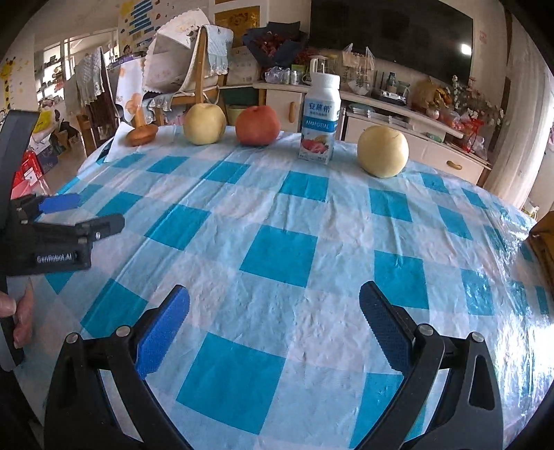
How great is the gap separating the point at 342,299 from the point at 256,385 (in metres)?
0.09

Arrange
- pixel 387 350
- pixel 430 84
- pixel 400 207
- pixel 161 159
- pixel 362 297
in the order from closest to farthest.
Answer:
1. pixel 387 350
2. pixel 362 297
3. pixel 400 207
4. pixel 161 159
5. pixel 430 84

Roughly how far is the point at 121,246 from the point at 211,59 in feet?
4.50

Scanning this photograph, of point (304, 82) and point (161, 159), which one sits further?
point (304, 82)

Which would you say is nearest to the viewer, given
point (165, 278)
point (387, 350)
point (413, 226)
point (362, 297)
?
point (387, 350)

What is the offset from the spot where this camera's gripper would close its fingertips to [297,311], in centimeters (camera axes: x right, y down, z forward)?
(1.6, 2.5, 1.4)

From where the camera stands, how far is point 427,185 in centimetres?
28.4

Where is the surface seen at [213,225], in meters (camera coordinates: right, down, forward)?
(-0.060, -0.001, 0.206)

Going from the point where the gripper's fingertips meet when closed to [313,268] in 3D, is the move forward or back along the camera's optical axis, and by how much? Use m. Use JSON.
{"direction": "forward", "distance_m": 0.042}

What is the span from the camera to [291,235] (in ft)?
0.65

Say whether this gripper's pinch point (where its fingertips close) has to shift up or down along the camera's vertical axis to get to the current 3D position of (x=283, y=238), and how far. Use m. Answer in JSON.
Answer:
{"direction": "up", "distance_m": 0.025}

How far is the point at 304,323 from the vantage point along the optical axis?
137 millimetres

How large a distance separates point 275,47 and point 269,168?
1281 millimetres

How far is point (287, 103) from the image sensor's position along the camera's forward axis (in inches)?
47.70

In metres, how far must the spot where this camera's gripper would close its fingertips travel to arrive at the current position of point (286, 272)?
0.04

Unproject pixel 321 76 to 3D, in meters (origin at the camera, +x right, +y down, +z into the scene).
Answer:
(0.064, -0.201, 0.229)

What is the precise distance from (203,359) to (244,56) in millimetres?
1718

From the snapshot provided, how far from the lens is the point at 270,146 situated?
0.35 metres

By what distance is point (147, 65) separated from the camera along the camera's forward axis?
88.4 centimetres

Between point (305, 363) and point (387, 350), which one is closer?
point (387, 350)

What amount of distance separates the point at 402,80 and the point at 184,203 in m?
1.64

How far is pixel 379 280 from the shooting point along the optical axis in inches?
6.31

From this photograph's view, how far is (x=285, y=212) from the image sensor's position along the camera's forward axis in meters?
0.22

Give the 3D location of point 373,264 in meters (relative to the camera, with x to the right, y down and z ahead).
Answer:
(0.089, 0.035, 0.173)

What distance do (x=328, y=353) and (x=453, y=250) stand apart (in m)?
0.19

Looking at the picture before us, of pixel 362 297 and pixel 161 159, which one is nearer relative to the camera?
pixel 362 297

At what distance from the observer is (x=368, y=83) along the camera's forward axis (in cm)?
100.7
